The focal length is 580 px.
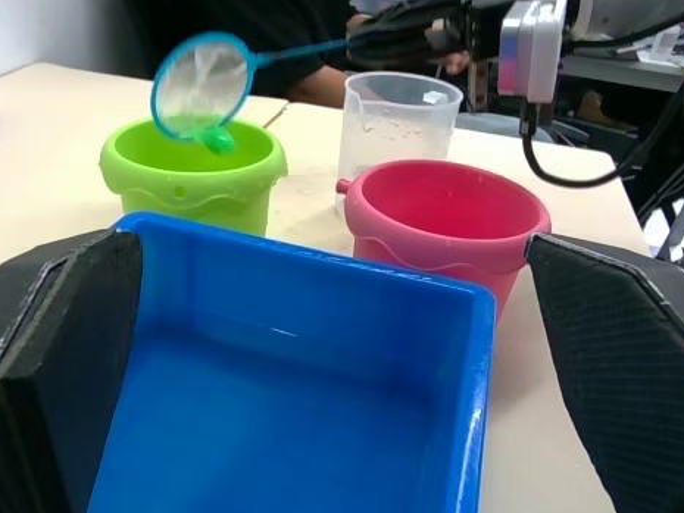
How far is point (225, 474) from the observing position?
0.776 ft

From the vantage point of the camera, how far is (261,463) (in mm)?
243

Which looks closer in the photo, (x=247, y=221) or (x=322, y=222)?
(x=247, y=221)

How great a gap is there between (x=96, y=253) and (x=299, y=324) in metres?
0.217

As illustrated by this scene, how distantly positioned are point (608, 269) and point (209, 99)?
1.077 feet

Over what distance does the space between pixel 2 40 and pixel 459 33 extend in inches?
25.99

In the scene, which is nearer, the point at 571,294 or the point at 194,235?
the point at 571,294

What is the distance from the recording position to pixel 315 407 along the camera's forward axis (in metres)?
0.276

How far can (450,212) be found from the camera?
358 mm

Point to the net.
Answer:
(203, 84)

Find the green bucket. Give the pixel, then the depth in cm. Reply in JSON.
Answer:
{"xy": [190, 178], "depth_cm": 31.2}

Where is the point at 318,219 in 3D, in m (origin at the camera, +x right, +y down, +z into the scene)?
(-0.020, -0.029, 0.466)

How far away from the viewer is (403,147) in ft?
1.347

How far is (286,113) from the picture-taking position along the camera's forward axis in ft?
2.301

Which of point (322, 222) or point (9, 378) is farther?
point (322, 222)

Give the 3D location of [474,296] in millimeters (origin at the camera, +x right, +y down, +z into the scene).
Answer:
(59, 18, 262)

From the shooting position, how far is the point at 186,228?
0.945 feet

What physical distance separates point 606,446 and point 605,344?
14mm

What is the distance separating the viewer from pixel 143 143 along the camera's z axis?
1.192 ft
